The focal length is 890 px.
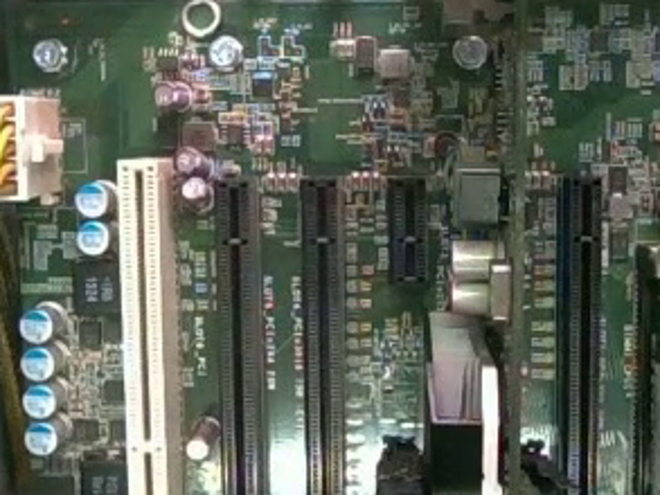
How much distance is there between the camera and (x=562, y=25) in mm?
205

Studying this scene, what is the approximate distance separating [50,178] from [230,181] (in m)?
0.041

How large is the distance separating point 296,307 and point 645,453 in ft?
0.306

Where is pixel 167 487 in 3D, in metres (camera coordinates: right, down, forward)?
(-0.037, 0.056, 0.215)

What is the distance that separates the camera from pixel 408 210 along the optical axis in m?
0.210

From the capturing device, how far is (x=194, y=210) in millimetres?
216

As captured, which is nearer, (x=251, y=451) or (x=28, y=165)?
(x=28, y=165)

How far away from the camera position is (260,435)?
0.222 meters

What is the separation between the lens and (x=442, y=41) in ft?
0.684

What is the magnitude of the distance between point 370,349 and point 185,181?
6.0 cm

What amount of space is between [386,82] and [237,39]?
37 mm

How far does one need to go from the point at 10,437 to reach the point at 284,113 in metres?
0.104

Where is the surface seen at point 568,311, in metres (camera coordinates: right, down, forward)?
(0.058, 0.016, 0.211)

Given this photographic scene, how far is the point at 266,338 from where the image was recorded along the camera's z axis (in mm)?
220

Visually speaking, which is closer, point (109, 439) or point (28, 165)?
point (28, 165)

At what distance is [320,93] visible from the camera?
21.2cm

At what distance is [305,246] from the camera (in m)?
0.216

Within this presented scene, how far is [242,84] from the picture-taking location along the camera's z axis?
0.214 m

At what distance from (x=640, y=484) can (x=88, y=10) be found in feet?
0.580

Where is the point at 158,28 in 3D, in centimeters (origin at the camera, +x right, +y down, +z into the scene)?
(-4.0, -5.2, 21.4)
